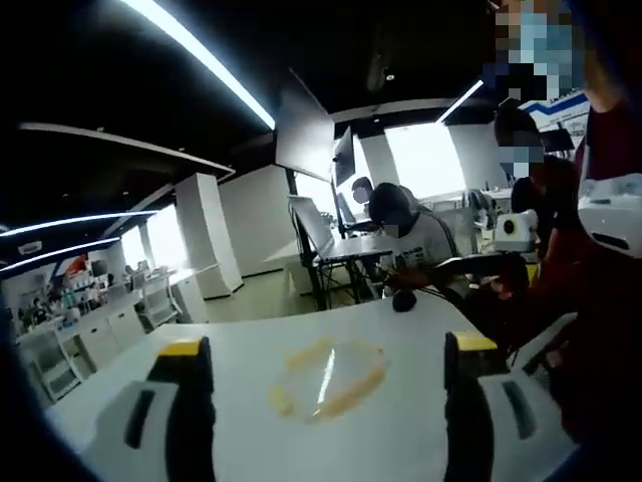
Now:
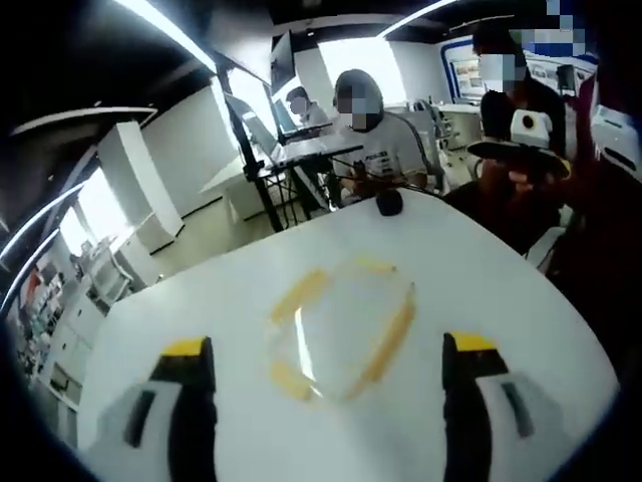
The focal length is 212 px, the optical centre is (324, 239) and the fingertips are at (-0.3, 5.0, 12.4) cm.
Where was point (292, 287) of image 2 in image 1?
[304, 349]
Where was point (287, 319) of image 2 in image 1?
[295, 368]
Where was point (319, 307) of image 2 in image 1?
[319, 365]
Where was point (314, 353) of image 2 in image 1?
[304, 390]
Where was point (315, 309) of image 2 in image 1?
[316, 365]
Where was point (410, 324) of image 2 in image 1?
[375, 386]
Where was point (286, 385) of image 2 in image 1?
[278, 407]
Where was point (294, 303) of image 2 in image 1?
[303, 360]
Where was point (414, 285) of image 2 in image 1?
[390, 363]
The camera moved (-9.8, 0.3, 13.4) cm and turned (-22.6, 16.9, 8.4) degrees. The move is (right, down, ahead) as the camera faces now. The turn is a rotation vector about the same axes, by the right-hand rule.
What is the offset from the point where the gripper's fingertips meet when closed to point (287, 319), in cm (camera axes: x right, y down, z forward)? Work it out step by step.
Same point in image 1: (295, 368)
Lens distortion: too large to triangulate
Depth ≈ 29.9 cm
Right of the camera ≈ -5.6 cm
Down from the camera ≈ 12.0 cm
From the fingertips = (right, down, depth) - fingertips = (-5.6, 12.0, 29.9) - (-0.3, 5.0, 12.4) = (-5.3, 7.0, 17.5) cm
Is that point where the fingertips would close? no
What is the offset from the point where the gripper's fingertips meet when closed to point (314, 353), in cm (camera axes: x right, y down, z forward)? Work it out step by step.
Same point in image 1: (304, 390)
Lens distortion: too large to triangulate
Depth ≈ 24.1 cm
Right of the camera ≈ -1.2 cm
Down from the camera ≈ 14.5 cm
From the fingertips = (right, down, depth) - fingertips = (-1.2, 14.5, 24.1) - (-0.3, 5.0, 12.4) = (-0.9, 9.5, 11.7) cm
Is that point where the fingertips would close? no
